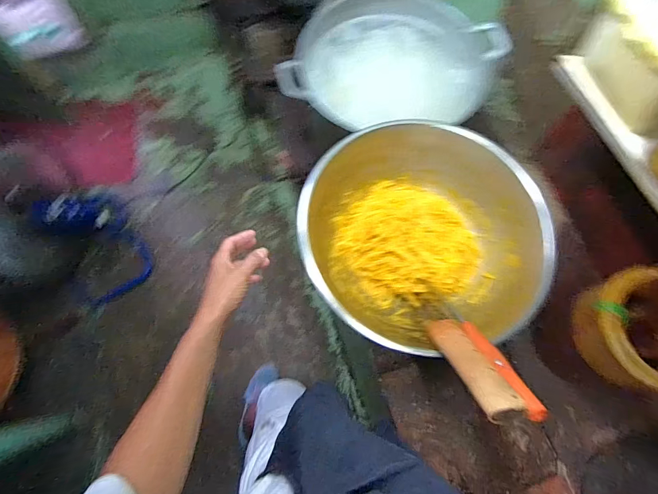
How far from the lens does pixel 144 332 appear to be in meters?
1.481

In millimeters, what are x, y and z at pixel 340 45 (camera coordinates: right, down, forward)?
(28, -502, 910)

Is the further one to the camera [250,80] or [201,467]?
[250,80]

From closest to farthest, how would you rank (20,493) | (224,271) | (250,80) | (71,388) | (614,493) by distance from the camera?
(224,271), (614,493), (20,493), (71,388), (250,80)

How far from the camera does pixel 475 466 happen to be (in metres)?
0.708

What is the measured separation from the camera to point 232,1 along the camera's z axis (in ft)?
4.710

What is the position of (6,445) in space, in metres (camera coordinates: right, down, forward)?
(-0.955, 0.587, 1.079)

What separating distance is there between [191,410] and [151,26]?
67.34 inches

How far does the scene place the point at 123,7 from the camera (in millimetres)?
1486

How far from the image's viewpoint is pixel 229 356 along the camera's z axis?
53.86 inches

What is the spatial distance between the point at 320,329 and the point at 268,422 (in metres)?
0.761

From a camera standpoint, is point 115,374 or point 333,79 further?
point 115,374

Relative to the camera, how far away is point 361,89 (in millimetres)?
865

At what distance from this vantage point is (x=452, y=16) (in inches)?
36.47

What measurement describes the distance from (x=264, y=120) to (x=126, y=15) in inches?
27.75

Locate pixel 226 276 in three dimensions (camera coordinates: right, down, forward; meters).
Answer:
(-0.137, 0.040, 0.488)

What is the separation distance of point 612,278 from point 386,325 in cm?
39.9

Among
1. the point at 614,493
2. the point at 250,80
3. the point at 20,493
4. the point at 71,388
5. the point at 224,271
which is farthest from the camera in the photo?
the point at 250,80

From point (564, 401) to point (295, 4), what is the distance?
1.615 metres

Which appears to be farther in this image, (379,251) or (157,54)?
(157,54)

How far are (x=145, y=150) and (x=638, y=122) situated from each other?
168.6 centimetres

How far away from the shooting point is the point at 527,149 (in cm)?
100.6

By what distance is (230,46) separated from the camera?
5.071ft
